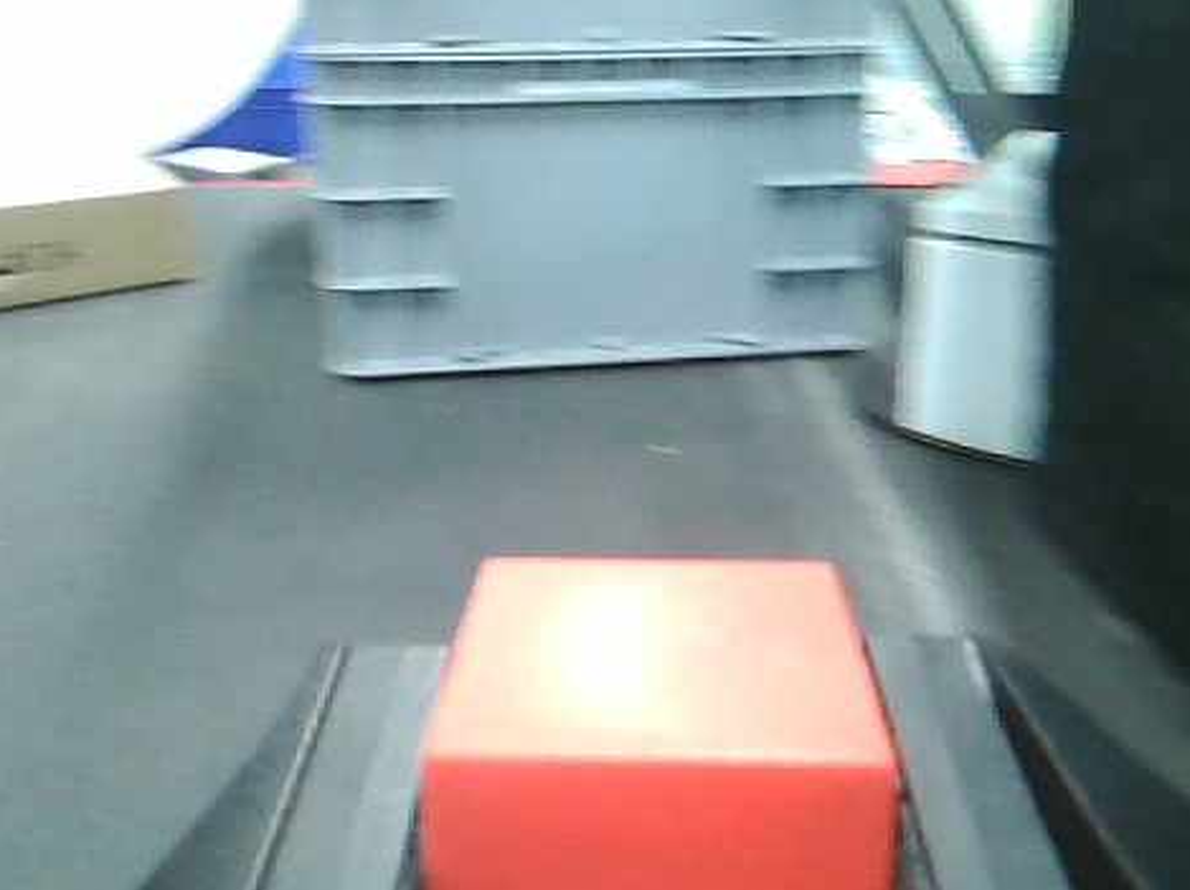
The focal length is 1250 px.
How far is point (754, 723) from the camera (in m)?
0.092
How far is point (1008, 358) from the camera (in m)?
0.738
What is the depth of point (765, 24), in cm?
85.2
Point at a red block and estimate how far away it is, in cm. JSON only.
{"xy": [660, 754], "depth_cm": 8.9}
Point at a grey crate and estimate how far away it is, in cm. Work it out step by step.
Pixel: (582, 209)
Opposite edges: (317, 216), (870, 195)
Size in pixels = sqrt((870 - 317)^2 + (216 - 195)^2) = 553 px
True size: about 37.8 cm
Depth = focal length * true size / size in pixels = 1250 * 37.8 / 553 = 85.4 cm
